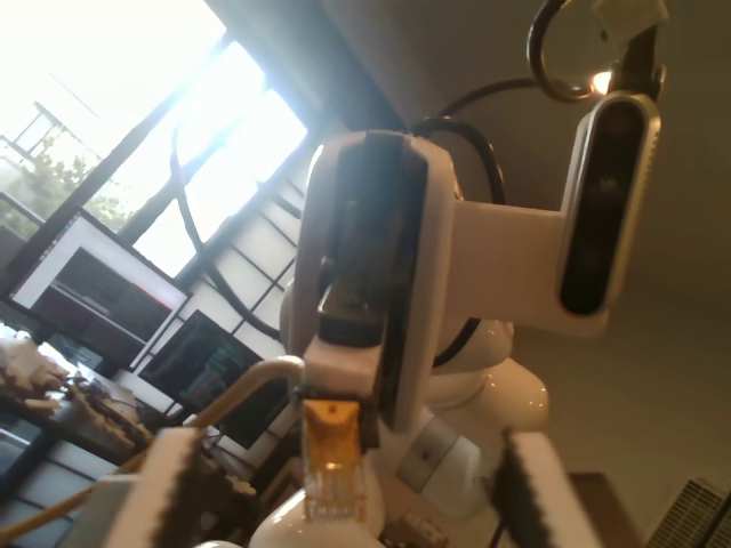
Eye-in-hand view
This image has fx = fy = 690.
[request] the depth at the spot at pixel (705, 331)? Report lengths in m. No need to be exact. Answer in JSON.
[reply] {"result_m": 3.18}
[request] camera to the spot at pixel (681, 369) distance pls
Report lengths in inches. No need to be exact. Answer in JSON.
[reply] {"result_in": 123}
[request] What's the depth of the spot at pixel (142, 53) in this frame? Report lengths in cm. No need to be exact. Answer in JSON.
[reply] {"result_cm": 280}
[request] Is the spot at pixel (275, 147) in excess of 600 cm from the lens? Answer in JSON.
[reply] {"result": false}
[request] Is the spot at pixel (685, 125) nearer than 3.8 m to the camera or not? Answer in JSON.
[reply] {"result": true}
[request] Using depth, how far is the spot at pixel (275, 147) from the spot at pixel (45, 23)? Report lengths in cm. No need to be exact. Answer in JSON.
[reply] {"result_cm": 103}
